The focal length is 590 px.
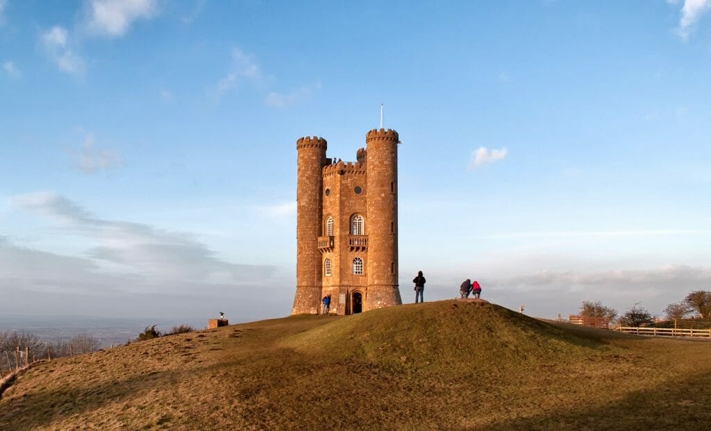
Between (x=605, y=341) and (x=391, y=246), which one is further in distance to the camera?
(x=391, y=246)

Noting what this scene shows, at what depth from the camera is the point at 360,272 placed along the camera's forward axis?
56688mm

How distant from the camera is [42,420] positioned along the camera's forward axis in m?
26.0

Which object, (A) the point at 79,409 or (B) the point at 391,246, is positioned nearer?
(A) the point at 79,409

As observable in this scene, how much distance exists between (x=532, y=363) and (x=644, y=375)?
4.90 meters

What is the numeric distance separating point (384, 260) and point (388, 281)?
6.50 ft

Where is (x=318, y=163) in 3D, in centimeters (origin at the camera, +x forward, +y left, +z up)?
(5991, 378, 530)

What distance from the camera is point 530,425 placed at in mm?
20438

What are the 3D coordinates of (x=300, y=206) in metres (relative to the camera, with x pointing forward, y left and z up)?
(59.56, 5.52, 0.91)

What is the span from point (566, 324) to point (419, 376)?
77.7 ft

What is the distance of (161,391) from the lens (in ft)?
86.6

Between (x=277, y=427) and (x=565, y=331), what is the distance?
71.4 feet

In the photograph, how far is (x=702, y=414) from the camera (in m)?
20.3

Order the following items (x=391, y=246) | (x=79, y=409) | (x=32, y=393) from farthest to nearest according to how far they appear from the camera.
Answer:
(x=391, y=246) → (x=32, y=393) → (x=79, y=409)

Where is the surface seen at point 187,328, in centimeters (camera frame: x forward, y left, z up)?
(5241, 1493, -1008)

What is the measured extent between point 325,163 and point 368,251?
1081 cm

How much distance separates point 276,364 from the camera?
28.5 metres

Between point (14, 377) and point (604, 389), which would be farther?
point (14, 377)

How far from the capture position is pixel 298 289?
193 ft

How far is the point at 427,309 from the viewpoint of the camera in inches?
1390

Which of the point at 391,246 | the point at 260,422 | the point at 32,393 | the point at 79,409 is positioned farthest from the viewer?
the point at 391,246

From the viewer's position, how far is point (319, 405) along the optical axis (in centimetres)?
2273

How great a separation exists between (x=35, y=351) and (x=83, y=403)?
200 feet
